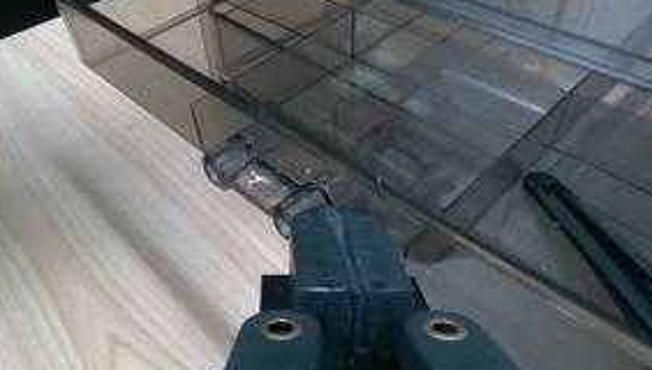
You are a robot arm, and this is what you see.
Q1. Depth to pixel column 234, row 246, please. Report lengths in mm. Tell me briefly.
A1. 212mm, roughly.

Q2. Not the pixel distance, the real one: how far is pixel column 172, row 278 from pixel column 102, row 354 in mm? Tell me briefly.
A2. Somewhere around 39mm.

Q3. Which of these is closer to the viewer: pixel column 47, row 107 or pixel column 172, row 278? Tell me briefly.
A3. The nearer one is pixel column 172, row 278.

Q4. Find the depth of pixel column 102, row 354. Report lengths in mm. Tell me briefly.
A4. It's 177mm away.

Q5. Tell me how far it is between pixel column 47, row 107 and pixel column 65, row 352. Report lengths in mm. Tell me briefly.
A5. About 171mm, straight-line.

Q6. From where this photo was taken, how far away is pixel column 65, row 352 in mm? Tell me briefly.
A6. It's roughly 178mm from the lens.

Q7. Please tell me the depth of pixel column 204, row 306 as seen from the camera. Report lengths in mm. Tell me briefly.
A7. I'd say 191mm.

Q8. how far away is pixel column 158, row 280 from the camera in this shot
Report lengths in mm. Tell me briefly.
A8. It's 200mm away.

